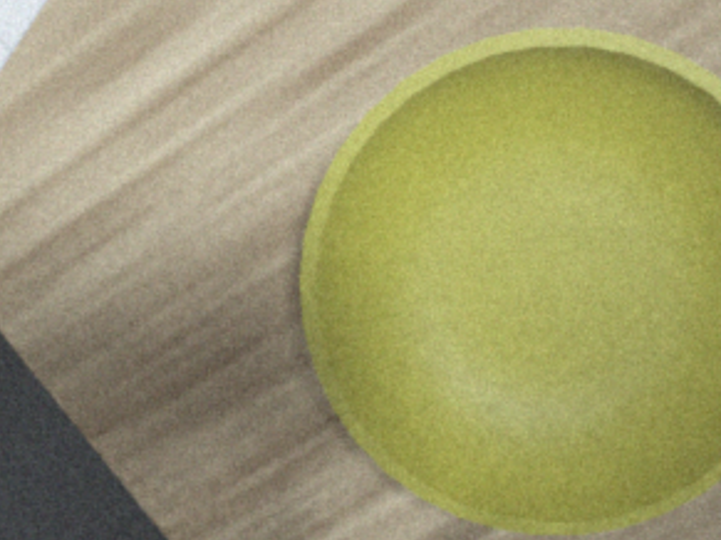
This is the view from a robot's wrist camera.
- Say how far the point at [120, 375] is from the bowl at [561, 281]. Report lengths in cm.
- Approx. 10.0 cm
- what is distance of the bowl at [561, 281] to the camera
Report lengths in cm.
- Approx. 22.1 cm
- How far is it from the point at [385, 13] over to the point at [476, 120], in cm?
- Approx. 2.9 cm
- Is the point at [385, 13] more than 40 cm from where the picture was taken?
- Nope
